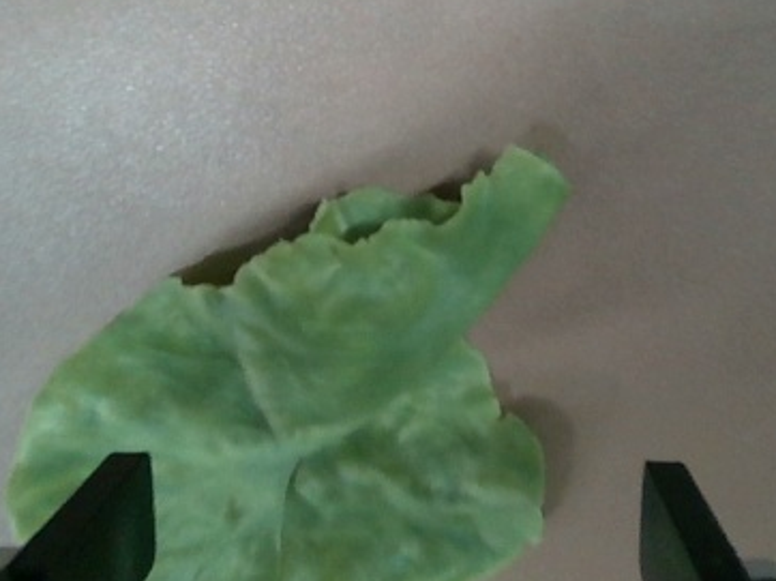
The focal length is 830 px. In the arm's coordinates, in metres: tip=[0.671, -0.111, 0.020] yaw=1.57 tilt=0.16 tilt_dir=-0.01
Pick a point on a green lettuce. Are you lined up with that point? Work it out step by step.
Green lettuce: at (346, 477)
Where the gripper would land: (403, 448)
Offset right in the picture: about -0.013 m
Offset up in the picture: about -0.007 m
Picture right, in the arm's axes = (cos(yaw), sin(yaw)) = (cos(1.57), sin(1.57)) = (0.001, 1.000)
Picture up, in the arm's axes = (-sin(yaw), cos(yaw)) = (-1.000, 0.001)
Move = offset right * picture right + offset up * picture up = -0.013 * (0.001, 1.000) + (-0.007) * (-1.000, 0.001) = (0.007, -0.013) m
New position = tip + move = (0.671, -0.111) + (0.007, -0.013) = (0.678, -0.124) m
Length of the move = sqrt(0.007^2 + (-0.013)^2) = 0.015 m
Lined up (within 0.02 m)? 0.015 < 0.02, so yes
